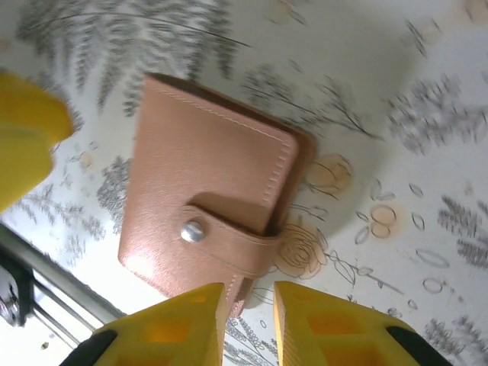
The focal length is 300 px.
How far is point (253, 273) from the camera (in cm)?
12.5
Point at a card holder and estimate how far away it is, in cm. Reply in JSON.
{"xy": [217, 169], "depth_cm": 11.8}
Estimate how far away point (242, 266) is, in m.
0.12
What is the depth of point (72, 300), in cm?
24.1
